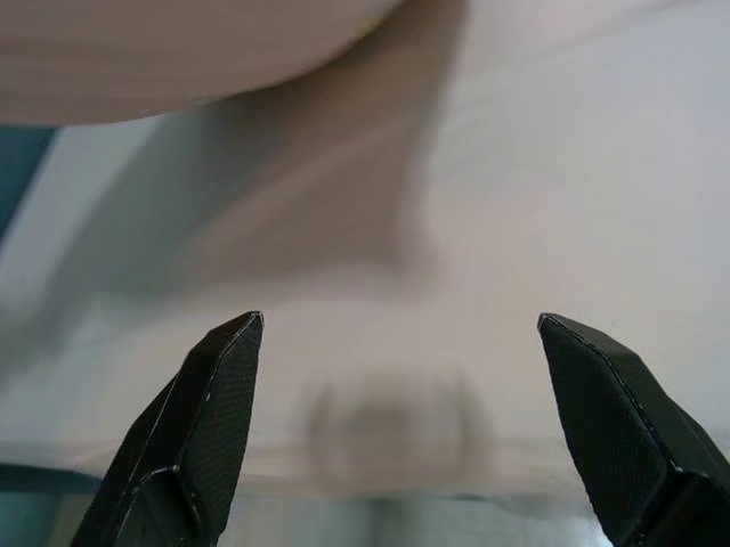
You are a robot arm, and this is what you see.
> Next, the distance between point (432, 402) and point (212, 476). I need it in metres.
~0.180 m
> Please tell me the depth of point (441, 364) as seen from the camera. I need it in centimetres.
~24.7 cm
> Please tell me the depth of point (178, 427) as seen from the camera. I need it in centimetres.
~7.2 cm
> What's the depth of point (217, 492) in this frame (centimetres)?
~7.8 cm
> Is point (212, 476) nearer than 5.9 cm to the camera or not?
no
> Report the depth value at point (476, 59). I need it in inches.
~13.4 in
